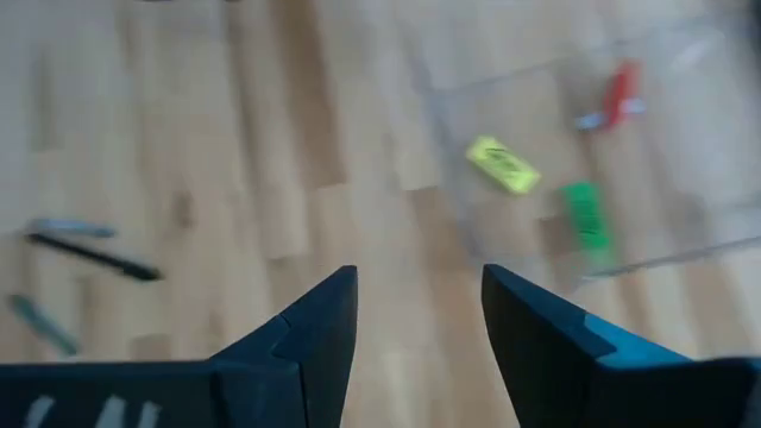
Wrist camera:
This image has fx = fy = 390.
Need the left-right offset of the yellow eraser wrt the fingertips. 6.7 centimeters right
